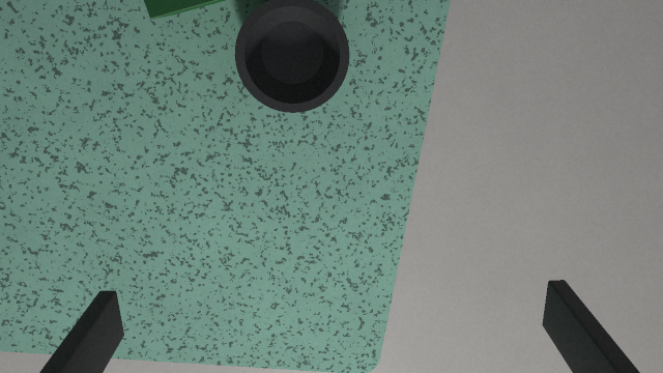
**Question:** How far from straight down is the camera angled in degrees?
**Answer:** about 20°

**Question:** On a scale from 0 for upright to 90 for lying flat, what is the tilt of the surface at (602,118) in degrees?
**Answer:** about 90°

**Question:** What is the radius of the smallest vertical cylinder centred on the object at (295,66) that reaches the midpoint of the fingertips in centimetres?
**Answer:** about 4 cm

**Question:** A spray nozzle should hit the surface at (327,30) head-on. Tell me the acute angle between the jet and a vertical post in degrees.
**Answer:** about 64°

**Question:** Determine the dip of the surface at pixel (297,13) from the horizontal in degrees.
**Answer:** about 62°

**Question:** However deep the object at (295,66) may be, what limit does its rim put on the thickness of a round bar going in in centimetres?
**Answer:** about 5 cm

